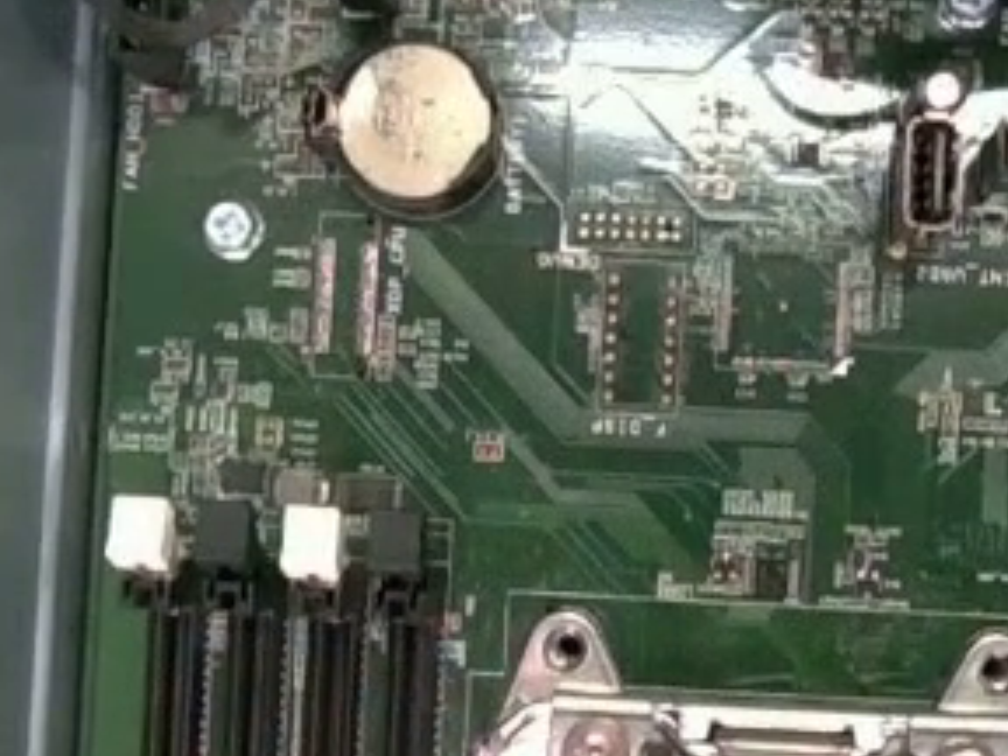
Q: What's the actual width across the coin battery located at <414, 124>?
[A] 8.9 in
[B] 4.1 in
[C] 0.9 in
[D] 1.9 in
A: C
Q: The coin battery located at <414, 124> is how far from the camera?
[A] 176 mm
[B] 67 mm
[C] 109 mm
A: A
